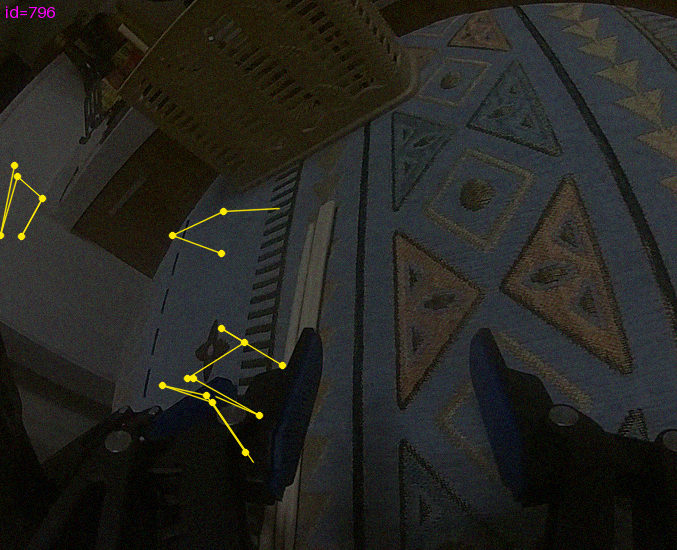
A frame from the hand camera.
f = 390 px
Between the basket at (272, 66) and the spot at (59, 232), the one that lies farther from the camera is the spot at (59, 232).
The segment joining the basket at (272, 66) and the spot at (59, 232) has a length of 71.4 centimeters.
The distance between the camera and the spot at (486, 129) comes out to 18.7 centimeters.
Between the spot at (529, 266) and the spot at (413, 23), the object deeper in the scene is the spot at (413, 23).
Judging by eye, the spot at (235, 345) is 24.6 centimeters from the camera.
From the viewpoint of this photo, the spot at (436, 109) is 22.2 centimeters away.
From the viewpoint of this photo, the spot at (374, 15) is 22.3 centimeters away.
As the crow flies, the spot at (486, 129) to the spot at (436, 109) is 4.7 centimeters.
